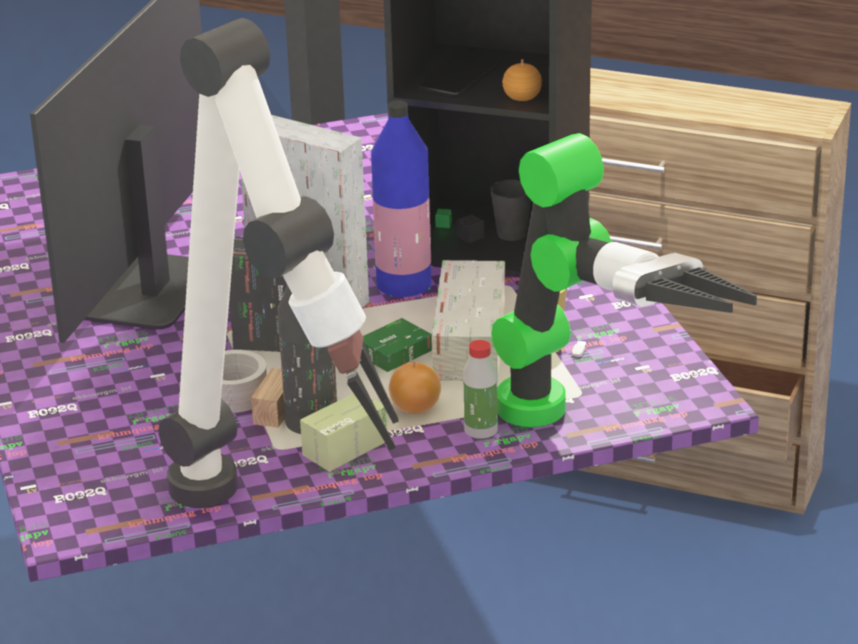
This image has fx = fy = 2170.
The bottle at <480, 391> and the monitor at <120, 174>: distance?
(A) 1.25 m
(B) 0.20 m
(C) 0.37 m
(D) 0.68 m
D
How far away from the viewer does the bottle at <480, 391> sit?
(A) 3.01 m
(B) 0.84 m
(C) 1.59 m
A
I want to know how far the point at <359, 470> is from the camera.
(A) 2.99 m
(B) 10.35 m
(C) 5.56 m
A
Depth to the box at <465, 313>, please.
(A) 3.20 m
(B) 1.66 m
A
How far is the monitor at <120, 174> from where the picture was taken?
(A) 6.63 m
(B) 0.80 m
(C) 1.63 m
(D) 3.28 m
D
How far is the point at <139, 607> from where the picture was taken?
(A) 8.34 m
(B) 4.26 m
(C) 16.35 m
B
